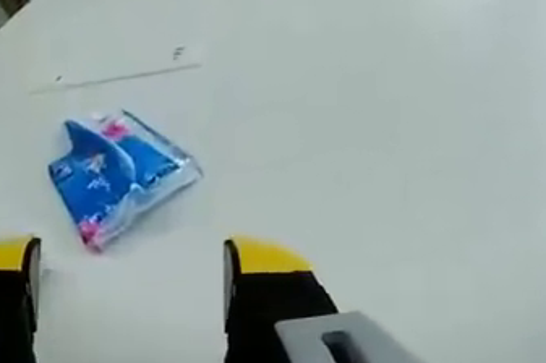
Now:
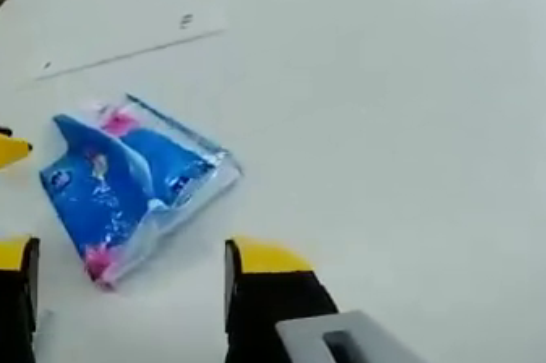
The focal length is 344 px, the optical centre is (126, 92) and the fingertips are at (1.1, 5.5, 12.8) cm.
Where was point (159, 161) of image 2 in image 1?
[142, 161]
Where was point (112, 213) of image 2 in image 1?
[104, 198]
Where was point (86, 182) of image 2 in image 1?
[86, 174]
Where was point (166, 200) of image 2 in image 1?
[143, 186]
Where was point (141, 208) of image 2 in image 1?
[125, 191]
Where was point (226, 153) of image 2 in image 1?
[191, 158]
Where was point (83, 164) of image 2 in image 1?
[85, 160]
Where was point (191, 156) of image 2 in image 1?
[166, 159]
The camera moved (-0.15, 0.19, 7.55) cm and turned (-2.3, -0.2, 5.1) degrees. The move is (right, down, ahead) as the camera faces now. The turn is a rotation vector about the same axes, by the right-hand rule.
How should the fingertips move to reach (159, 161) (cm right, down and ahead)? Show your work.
In image 1: (142, 161)
Lens distortion: small
Corrected for the turn = (142, 161) rotated by (2.3, 0.2, -5.1) degrees = (149, 145)
Parallax in y = 145 - 161 = -16 px
Pixels from centre = 145 - 92 = 53 px
Depth = (focal length * move down - pixels from centre * move ahead) / parallax = (344 * 0.19 - 53 * 7.55) / (-16) = (65.36 - 400.15) / (-16) = -334.79 / (-16) = 20.9 cm
Right of the camera = (x - centre x) * depth / focal length = (159 - 126) * 20.9 / 344 = 2.0 cm
Down from the camera = (y - centre y) * depth / focal length = (161 - 92) * 20.9 / 344 = 4.2 cm
Offset = (right, down, depth) - fingertips = (2.0, 4.2, 20.9) - (1.1, 5.5, 12.8) = (0.9, -1.3, 8.1) cm
Between the fingers? no
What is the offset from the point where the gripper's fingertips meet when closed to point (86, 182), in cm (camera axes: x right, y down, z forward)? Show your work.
In image 1: (86, 174)
Lens distortion: small
Corrected for the turn = (86, 174) rotated by (2.3, 0.2, -5.1) degrees = (94, 163)
Parallax in y = 163 - 182 = -19 px
Pixels from centre = 163 - 92 = 71 px
Depth = (focal length * move down - pixels from centre * move ahead) / parallax = (344 * 0.19 - 71 * 7.55) / (-19) = (65.36 - 536.05) / (-19) = -470.69 / (-19) = 24.8 cm
Right of the camera ≈ -3.0 cm
Down from the camera ≈ 6.7 cm
Offset = (right, down, depth) - fingertips = (-3.0, 6.7, 24.8) - (1.1, 5.5, 12.8) = (-4.1, 1.2, 12.0) cm
Between the fingers? no
